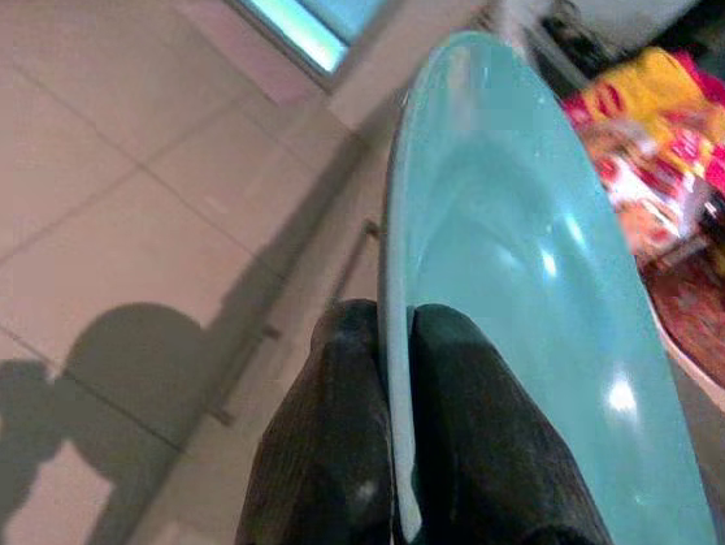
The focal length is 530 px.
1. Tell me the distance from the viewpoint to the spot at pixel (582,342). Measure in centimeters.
It's roughly 21.2 centimeters from the lens.
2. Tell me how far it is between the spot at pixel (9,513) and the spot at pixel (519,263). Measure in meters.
Around 0.785 meters, point to point.
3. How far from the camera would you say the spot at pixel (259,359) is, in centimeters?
Somewhere near 108.4 centimeters.
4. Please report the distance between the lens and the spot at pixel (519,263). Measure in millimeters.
The camera is 194 millimeters from the spot at pixel (519,263).
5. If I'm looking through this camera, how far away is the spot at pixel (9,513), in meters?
Around 0.681 meters.
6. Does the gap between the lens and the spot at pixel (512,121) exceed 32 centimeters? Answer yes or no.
No
